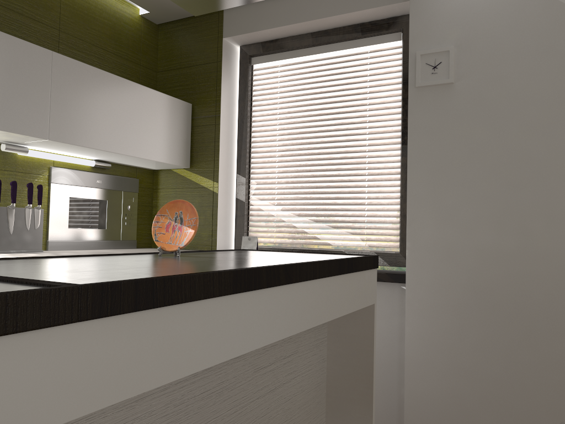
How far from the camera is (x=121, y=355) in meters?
0.79

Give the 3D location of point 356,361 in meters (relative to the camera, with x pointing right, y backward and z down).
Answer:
(0.30, -2.01, 0.61)

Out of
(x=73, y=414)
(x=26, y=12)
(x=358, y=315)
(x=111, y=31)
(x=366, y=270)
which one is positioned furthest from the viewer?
(x=111, y=31)

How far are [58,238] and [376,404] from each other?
197 centimetres

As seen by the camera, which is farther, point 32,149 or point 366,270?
point 32,149

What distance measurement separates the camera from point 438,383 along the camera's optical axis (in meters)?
2.37

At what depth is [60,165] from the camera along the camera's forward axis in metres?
2.78

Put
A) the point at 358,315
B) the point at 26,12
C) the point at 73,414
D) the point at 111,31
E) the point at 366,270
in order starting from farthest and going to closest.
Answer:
the point at 111,31, the point at 26,12, the point at 358,315, the point at 366,270, the point at 73,414

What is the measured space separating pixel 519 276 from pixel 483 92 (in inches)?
34.6

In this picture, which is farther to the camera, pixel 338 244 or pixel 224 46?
pixel 224 46

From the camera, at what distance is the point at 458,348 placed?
7.65ft

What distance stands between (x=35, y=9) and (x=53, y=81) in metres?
0.58

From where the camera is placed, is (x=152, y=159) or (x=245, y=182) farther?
(x=245, y=182)

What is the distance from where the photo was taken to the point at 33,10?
104 inches

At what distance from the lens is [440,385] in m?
2.36

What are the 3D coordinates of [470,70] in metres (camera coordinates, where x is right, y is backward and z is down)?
(0.91, -2.37, -0.68)

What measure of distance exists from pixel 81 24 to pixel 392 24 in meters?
1.83

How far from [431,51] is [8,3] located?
2.16m

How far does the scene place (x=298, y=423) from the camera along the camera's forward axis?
1.83m

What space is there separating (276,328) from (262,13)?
239 centimetres

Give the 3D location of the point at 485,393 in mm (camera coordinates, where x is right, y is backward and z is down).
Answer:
(942, -2266, 840)

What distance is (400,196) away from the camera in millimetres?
2765

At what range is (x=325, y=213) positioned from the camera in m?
3.03
